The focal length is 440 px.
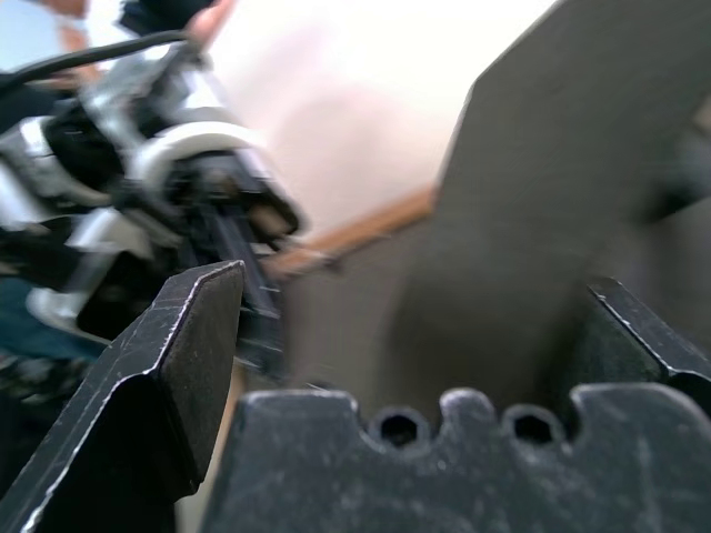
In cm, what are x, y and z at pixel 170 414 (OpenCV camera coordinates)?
(-2.6, 2.1, 6.2)

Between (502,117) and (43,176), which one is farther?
(43,176)

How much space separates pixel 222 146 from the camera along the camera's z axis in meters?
0.179

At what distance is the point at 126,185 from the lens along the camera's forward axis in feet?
0.534

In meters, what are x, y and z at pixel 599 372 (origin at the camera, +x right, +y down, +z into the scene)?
(0.044, 0.019, 0.076)

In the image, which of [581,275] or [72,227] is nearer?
[581,275]

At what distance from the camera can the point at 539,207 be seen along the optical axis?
93 mm

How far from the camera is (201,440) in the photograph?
71 millimetres

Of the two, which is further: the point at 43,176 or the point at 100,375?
the point at 43,176

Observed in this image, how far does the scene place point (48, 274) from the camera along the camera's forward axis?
0.171 meters

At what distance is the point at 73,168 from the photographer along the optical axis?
0.240m

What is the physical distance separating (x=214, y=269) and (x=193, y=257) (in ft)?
0.285

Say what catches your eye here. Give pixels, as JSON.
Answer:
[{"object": "grey prop stand", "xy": [556, 146]}]

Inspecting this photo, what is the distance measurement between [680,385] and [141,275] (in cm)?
18.8

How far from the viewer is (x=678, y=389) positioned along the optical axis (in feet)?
0.197

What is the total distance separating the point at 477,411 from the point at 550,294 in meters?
0.041

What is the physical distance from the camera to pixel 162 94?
0.647 ft

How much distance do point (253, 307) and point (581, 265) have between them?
0.281 feet
